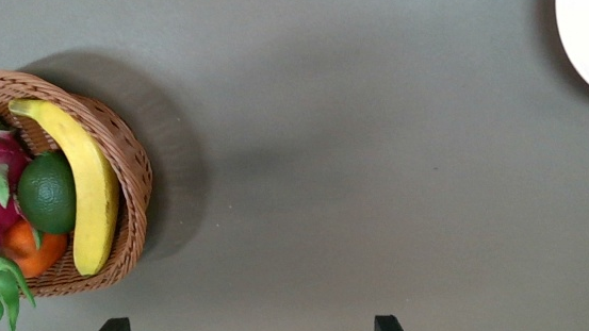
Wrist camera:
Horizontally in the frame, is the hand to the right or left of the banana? Right.
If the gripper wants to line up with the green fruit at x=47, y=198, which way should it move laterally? Left.
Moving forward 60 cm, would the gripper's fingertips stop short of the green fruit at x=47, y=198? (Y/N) N.
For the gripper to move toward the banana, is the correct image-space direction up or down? Up.
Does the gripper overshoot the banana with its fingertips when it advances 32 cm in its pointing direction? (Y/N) Y.
